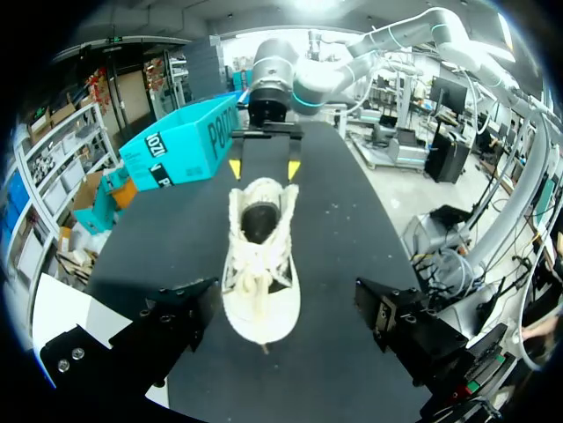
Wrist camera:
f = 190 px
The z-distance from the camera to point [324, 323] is 8 in.
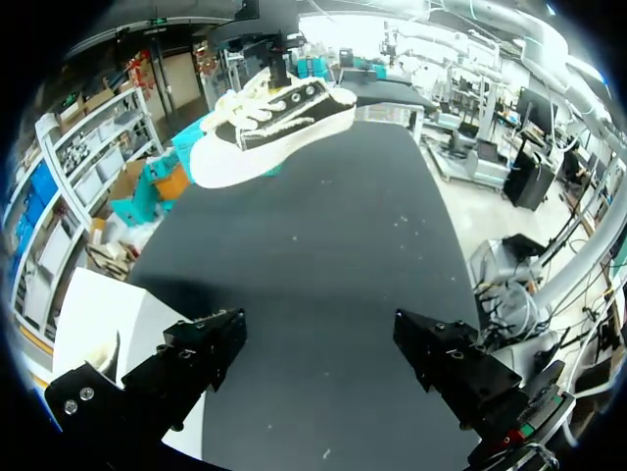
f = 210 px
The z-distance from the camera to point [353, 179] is 17 in.
